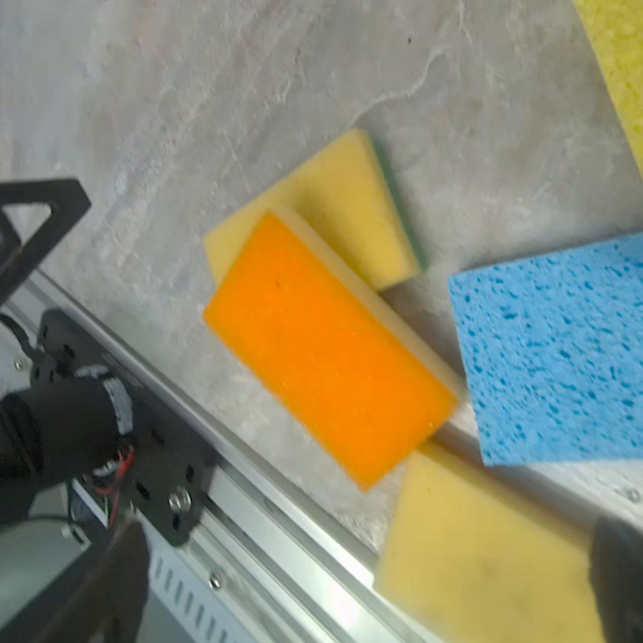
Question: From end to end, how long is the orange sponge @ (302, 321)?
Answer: roughly 11.4 centimeters

